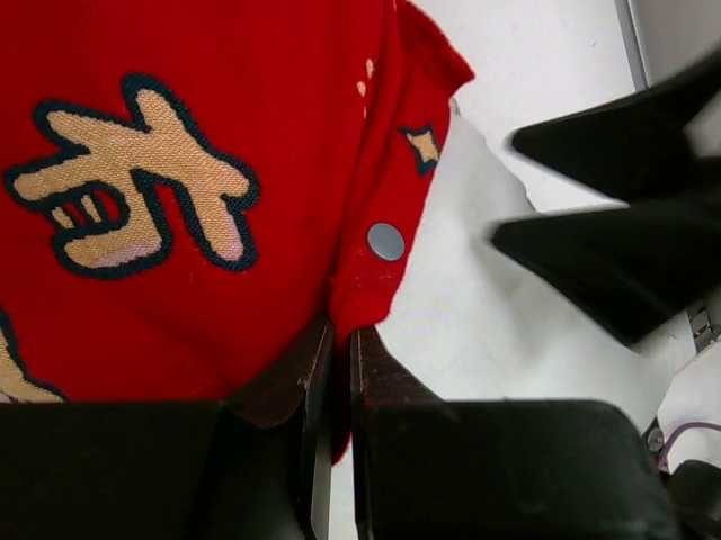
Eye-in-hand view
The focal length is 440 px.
| farther one between pixel 317,390 and pixel 277,311 | Pixel 277,311. |
| deeper of pixel 695,439 and the pillowcase seen at 204,169 | Pixel 695,439. |
| the snap seen at 385,241 distance to camera | 14.9 cm. |
| farther from lens, pixel 701,143 or pixel 239,206 | Pixel 701,143. |
| the pillowcase seen at 204,169–the snap seen at 385,241 distance | 6.2 cm. |
| pixel 695,439 to pixel 701,143 straight line | 51.5 cm. |
| range to pixel 29,230 | 12.7 cm. |
| direct distance pixel 69,351–pixel 277,311 | 6.2 cm. |
